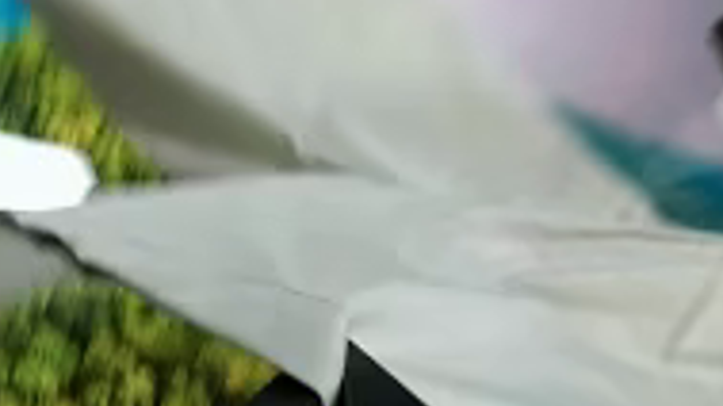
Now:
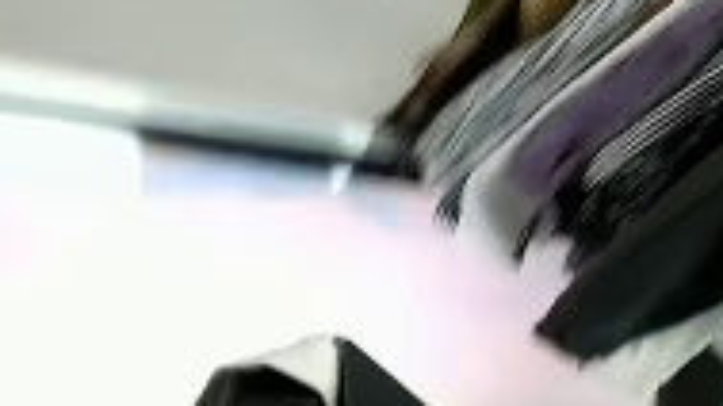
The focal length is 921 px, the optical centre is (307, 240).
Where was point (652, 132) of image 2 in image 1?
out of view
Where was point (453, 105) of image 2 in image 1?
out of view
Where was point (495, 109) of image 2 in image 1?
out of view
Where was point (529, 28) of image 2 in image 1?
out of view
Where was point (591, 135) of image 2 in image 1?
out of view
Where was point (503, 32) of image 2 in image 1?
out of view
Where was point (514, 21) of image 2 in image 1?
out of view
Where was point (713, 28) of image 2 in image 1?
out of view
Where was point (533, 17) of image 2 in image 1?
out of view
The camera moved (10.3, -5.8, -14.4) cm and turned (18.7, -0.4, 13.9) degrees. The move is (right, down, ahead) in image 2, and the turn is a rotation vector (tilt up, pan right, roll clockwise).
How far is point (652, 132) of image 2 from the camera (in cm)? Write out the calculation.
Same point in image 1: out of view, so can't triangulate
Estimated depth ≈ 111.1 cm
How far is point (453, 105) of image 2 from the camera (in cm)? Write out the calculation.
Same point in image 1: out of view, so can't triangulate
Estimated depth ≈ 132.1 cm
